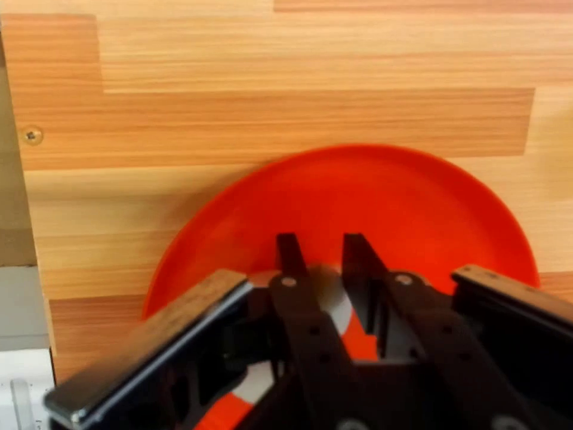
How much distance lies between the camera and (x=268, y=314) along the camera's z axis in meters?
0.120

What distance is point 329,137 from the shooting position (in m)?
0.192

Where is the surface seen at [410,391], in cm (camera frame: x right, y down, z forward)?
(2.5, 3.6, 9.1)

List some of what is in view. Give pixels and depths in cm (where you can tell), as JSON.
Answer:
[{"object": "small cream-tan plush toy", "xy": [326, 286]}, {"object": "orange plate", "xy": [372, 192], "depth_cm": 19.5}]

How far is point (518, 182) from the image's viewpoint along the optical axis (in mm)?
206

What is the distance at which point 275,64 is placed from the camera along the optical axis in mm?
179

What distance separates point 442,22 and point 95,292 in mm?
189

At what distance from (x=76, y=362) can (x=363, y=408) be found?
175 millimetres

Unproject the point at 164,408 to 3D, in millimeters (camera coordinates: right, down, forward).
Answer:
(-24, 37, 83)

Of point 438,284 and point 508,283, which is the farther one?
point 438,284

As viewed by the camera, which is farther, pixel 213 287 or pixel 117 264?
pixel 117 264

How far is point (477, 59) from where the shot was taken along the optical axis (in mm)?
188

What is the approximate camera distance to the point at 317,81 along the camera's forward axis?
18.4cm

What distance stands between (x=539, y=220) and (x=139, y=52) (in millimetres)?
192

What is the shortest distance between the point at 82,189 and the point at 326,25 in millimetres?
122

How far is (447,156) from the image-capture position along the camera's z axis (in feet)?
0.660

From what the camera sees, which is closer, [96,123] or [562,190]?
[96,123]

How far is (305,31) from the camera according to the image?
178 mm
